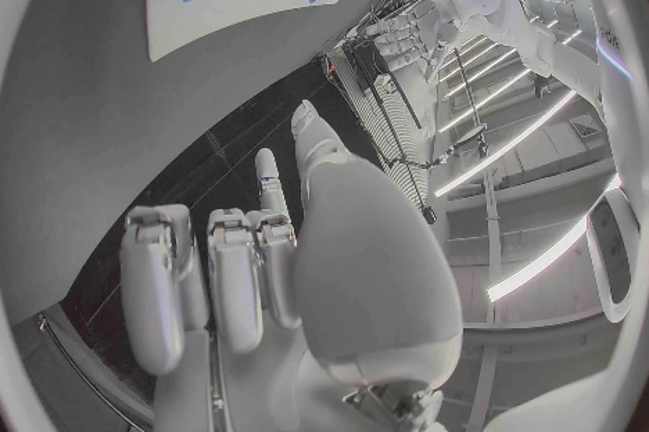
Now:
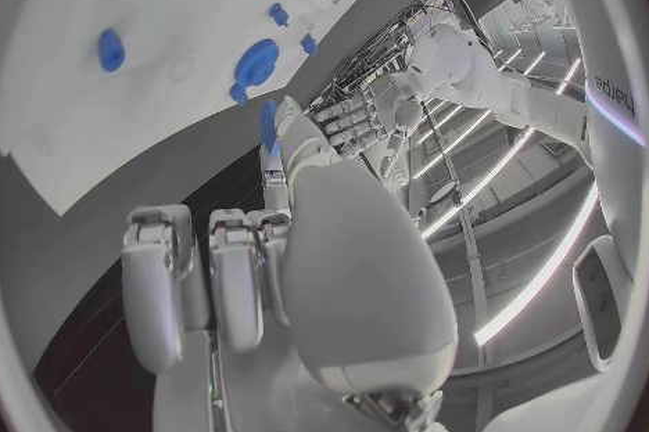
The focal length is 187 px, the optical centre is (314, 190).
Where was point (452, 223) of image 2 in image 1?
[475, 183]
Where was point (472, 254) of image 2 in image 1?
[491, 215]
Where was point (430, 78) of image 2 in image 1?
[467, 5]
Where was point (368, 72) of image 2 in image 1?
[405, 6]
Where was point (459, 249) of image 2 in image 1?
[479, 210]
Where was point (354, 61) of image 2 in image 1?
out of view
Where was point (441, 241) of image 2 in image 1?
[462, 199]
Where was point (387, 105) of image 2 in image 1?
[429, 26]
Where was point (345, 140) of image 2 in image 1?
[392, 52]
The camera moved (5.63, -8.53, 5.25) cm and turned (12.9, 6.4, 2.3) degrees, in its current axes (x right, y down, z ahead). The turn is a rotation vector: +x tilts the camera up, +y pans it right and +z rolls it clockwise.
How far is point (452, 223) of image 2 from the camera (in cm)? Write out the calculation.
Same point in image 1: (475, 183)
Lens distortion: too large to triangulate
Estimated depth ~ 291.0 cm
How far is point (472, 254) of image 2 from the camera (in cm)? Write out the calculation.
Same point in image 1: (491, 215)
Lens distortion: too large to triangulate
Estimated depth ~ 205.2 cm
